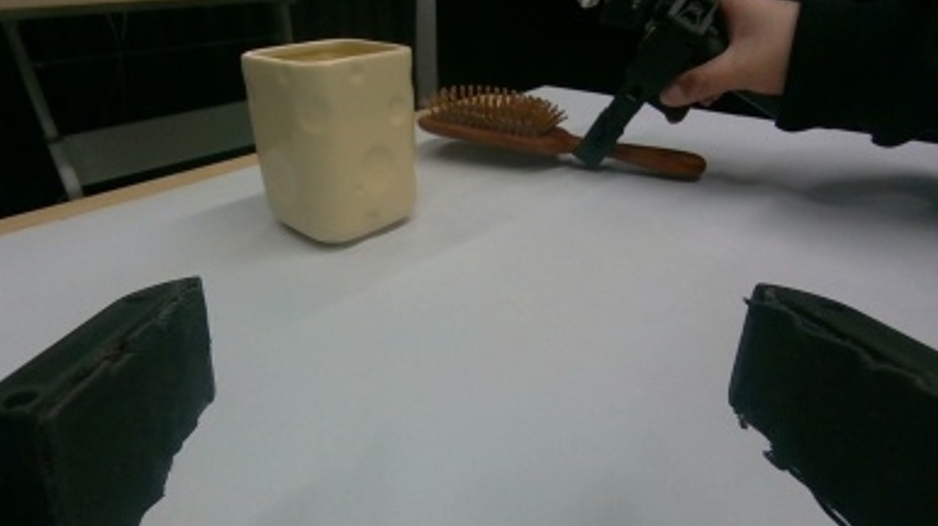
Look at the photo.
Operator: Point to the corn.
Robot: I don't see the corn anywhere in the frame.
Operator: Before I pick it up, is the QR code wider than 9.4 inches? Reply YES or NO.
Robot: I don't see the QR code anywhere in the frame.
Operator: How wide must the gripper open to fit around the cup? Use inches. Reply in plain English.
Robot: I'd put it at 3.9 inches.
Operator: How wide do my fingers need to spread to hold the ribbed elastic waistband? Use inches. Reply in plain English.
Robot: This image doesn't seem to have a ribbed elastic waistband in it.
